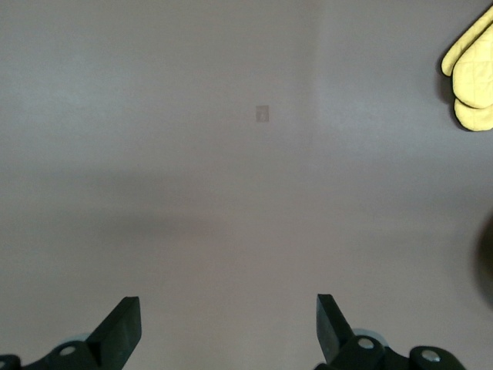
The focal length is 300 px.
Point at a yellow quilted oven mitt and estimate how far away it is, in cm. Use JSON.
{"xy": [476, 119], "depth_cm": 52.7}
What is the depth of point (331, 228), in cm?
57.8
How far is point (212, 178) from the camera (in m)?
0.56
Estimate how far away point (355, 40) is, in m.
0.52
